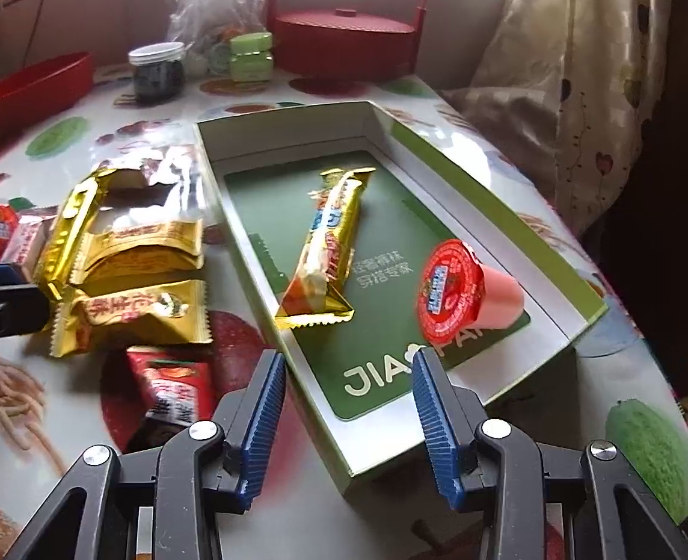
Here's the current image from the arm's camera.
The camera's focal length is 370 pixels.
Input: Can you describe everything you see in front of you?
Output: An open green and white box holds a gold-wrapped snack and a small pink cup with a red lid. To its left are more wrapped snacks, mostly gold, with a red and black packet nearer my gripper. Behind them are two jars, a clear plastic bag and red containers, with a pale patterned curtain on the right.
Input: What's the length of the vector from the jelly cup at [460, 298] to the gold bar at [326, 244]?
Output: About 66 millimeters.
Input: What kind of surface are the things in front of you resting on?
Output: A table with a fruit-patterned covering
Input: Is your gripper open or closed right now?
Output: It's open
